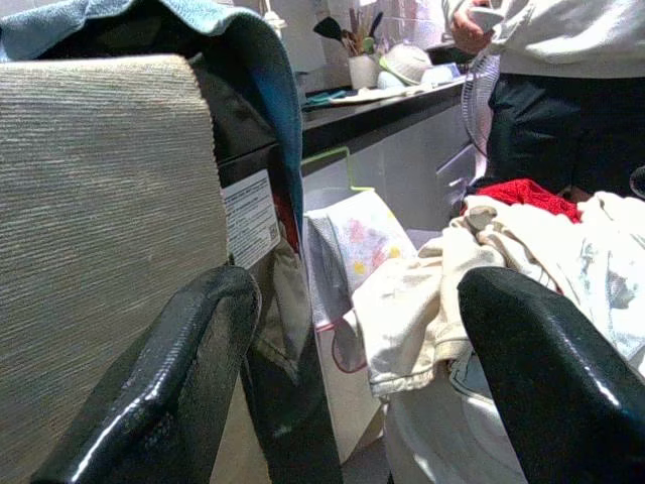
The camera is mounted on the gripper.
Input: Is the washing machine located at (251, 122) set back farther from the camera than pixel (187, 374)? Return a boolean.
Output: true
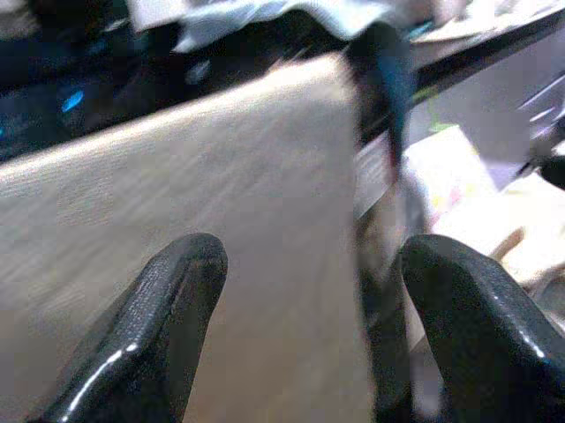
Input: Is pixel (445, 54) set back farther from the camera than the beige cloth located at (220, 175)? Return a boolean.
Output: true
